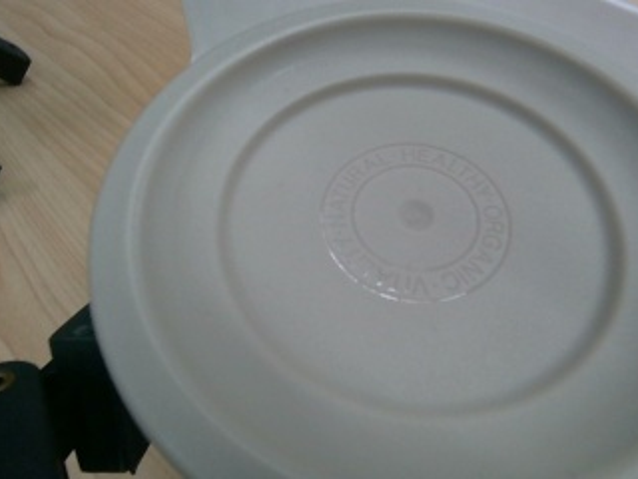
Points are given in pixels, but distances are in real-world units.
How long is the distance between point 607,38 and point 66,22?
360 mm

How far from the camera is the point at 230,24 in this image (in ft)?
0.70

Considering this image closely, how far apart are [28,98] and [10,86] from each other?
0.02 metres

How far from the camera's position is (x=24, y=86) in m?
0.29

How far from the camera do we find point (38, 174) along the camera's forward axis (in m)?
0.25

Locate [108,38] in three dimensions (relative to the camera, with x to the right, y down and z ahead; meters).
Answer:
(-0.152, -0.146, 0.324)

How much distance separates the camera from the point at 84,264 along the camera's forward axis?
21.4 cm

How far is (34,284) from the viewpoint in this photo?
0.682ft

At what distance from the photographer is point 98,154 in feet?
0.84

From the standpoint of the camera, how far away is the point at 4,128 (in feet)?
0.89

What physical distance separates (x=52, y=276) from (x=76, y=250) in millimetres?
16

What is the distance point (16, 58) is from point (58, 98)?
31 millimetres

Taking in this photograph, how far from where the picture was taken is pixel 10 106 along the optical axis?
282 mm

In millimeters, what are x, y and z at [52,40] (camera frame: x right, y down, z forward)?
(-191, -143, 323)

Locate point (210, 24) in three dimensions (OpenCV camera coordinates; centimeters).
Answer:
(-5.1, -10.1, 20.8)

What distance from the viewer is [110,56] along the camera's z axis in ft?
1.02
